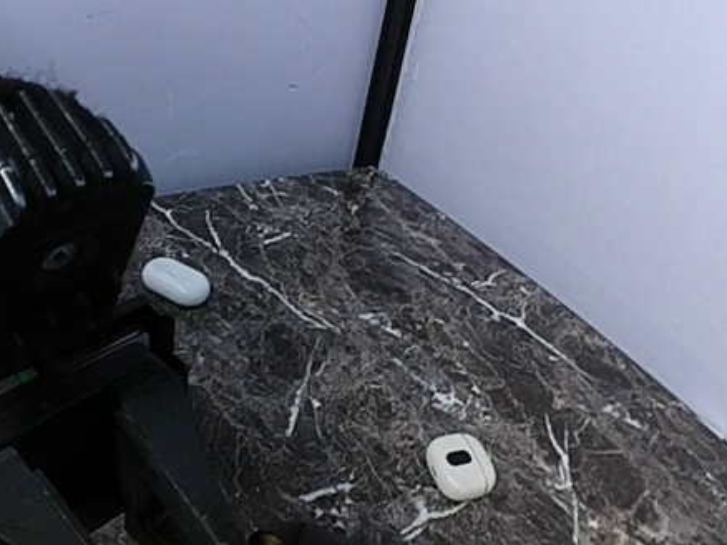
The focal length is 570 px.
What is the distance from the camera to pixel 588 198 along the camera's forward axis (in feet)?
2.033

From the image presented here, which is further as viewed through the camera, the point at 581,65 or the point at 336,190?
the point at 336,190

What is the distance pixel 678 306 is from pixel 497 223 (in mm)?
262

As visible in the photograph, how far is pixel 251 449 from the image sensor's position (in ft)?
1.243

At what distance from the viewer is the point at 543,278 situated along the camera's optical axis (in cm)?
68.6

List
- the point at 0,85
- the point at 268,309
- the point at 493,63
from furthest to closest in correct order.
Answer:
the point at 493,63 → the point at 268,309 → the point at 0,85

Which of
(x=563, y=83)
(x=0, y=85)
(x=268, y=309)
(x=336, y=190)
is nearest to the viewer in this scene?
(x=0, y=85)

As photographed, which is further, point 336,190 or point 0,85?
point 336,190

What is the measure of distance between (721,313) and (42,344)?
604mm

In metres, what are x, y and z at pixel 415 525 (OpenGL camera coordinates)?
(0.038, -0.169, -0.357)

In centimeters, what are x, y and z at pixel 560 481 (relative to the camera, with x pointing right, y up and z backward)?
(15.9, -16.3, -41.5)

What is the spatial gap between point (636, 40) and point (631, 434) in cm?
39.7

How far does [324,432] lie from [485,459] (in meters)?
0.120

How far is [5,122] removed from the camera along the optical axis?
7.4 centimetres

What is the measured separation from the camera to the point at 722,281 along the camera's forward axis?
0.510m

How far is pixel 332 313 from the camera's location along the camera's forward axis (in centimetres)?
52.8

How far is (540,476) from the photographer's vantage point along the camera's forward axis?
416 mm

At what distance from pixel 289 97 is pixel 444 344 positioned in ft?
1.364

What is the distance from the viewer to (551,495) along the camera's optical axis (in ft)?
1.316

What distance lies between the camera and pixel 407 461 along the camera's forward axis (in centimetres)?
40.4

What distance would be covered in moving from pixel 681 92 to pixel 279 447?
50.9cm

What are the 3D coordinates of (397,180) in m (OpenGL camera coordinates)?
(0.053, 0.140, -0.860)

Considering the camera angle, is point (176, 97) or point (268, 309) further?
point (176, 97)
